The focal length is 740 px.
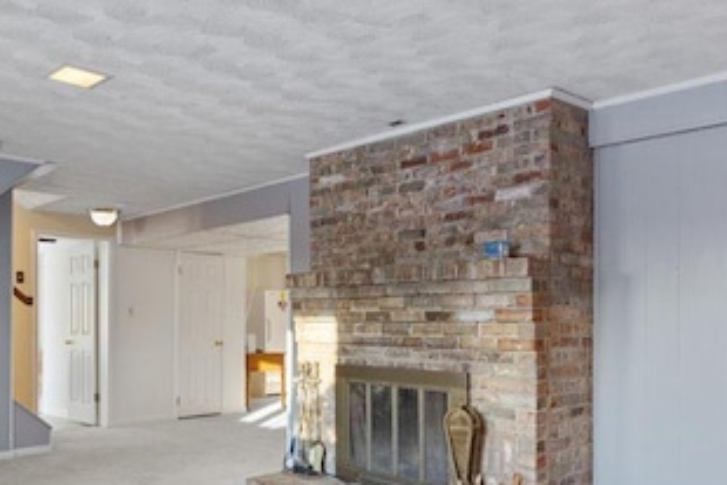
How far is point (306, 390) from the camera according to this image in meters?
4.67

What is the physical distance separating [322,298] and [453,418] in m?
1.26

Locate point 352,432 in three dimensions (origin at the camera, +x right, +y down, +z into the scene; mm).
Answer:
(-70, 1150, 4347)

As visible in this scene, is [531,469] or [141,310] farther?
[141,310]

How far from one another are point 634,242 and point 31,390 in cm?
591

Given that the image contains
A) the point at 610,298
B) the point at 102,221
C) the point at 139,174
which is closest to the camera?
the point at 610,298

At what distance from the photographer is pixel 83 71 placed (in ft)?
11.2

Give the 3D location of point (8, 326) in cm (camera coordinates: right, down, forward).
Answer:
(-291, 69, 575)

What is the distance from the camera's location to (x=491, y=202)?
13.2ft

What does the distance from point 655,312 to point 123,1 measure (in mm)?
2865

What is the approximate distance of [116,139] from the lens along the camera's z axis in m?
4.61

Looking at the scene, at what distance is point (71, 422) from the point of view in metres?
7.57

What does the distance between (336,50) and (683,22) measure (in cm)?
135

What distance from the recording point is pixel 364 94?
384 centimetres

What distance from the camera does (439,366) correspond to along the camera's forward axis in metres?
3.99

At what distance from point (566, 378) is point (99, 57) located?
2.72 m

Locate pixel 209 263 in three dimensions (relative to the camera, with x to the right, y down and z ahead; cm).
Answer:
(-180, 26, 845)

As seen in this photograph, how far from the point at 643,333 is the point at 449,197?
4.09 feet

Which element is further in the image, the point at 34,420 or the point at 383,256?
the point at 34,420

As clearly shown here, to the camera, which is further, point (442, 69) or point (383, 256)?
point (383, 256)

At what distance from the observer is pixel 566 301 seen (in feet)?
12.6

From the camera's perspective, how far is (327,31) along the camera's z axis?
303 cm

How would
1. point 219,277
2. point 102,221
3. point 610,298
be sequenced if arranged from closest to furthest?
1. point 610,298
2. point 102,221
3. point 219,277
